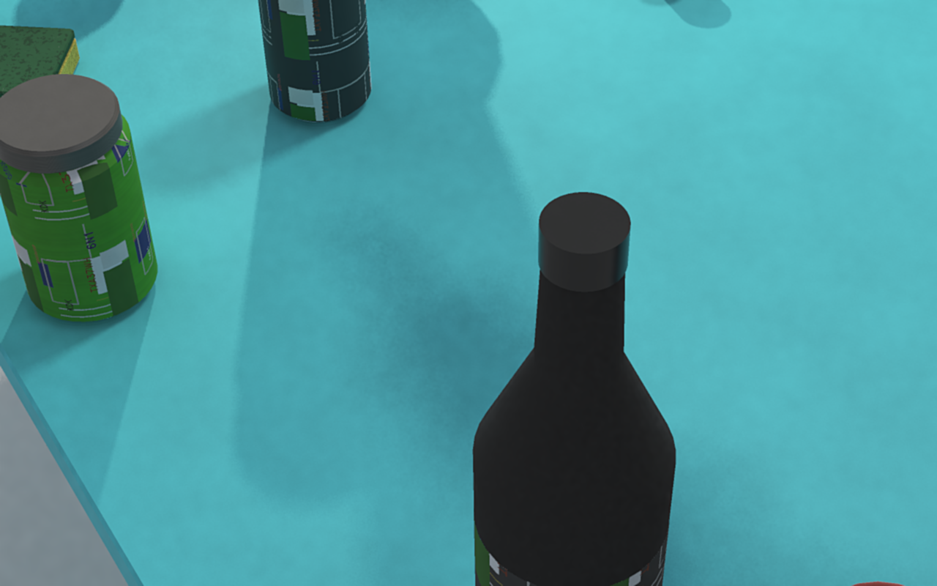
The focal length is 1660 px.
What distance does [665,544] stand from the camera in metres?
0.64

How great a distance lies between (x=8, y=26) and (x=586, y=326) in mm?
668

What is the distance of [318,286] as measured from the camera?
3.125 ft

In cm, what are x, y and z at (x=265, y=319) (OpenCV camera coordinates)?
(-11.4, 1.5, 93.4)

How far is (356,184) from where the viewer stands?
1016mm

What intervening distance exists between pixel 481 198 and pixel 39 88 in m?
0.27

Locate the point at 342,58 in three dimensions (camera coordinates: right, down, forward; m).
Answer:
(-0.078, -0.144, 1.023)

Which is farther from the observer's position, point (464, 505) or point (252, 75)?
point (252, 75)

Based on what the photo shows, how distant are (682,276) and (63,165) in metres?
0.35

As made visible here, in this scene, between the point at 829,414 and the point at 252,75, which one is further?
the point at 252,75

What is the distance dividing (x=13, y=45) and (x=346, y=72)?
22.6 cm

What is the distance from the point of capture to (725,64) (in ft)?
3.60

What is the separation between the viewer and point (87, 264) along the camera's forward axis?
0.90m

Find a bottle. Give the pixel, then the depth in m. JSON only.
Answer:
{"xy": [575, 426], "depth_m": 0.580}

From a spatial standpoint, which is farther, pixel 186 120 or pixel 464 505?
pixel 186 120

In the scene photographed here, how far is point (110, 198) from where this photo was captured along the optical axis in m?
0.88

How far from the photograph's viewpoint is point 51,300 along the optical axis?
3.017ft

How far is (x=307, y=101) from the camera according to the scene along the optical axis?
3.411ft
